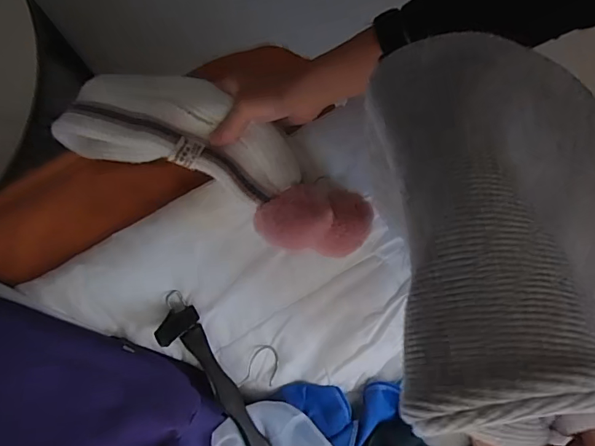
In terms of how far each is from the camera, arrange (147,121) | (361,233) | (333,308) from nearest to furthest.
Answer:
(147,121) < (361,233) < (333,308)

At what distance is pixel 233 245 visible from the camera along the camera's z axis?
1.722 ft

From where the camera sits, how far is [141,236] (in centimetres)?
49.8

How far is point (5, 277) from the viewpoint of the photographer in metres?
0.506

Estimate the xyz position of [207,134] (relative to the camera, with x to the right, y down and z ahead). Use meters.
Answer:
(-0.091, -0.089, 0.457)

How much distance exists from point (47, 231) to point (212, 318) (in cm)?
21.2

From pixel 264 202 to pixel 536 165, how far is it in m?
0.318

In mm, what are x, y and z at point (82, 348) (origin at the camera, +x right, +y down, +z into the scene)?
(-234, 137, 496)

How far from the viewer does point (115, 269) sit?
0.500m

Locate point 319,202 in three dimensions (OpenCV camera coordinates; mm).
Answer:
(22, -21, 463)

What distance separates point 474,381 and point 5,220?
0.554m

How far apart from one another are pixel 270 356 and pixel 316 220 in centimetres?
23.0

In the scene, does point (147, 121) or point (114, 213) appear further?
point (114, 213)

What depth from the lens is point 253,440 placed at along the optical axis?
562 millimetres

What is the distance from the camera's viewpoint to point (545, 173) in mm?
173

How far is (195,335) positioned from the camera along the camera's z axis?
52.6 cm

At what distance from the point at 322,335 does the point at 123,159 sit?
1.090 ft

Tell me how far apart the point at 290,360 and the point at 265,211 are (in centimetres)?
25.1

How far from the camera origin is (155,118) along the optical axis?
45.0 cm

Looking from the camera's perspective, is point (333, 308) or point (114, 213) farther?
point (333, 308)

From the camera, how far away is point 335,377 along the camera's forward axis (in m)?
0.626

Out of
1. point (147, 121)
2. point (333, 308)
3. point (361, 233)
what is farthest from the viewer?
point (333, 308)
